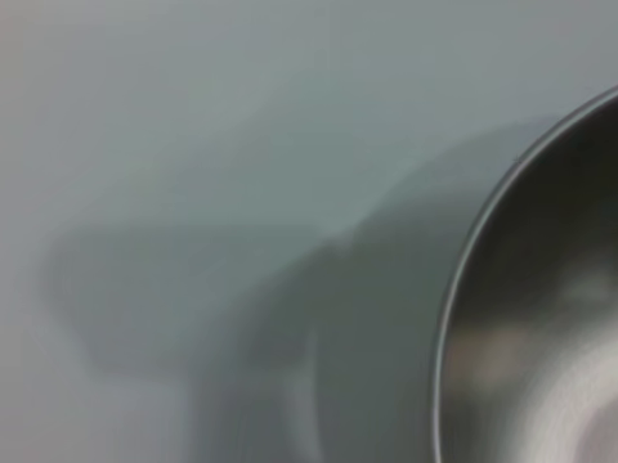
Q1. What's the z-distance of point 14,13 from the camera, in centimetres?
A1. 31.3cm

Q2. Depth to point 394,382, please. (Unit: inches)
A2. 10.3in

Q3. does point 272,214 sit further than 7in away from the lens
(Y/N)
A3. Y

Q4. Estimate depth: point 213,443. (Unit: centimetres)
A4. 25.0cm

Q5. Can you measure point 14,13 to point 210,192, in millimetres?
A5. 114mm

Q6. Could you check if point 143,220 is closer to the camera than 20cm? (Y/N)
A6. N

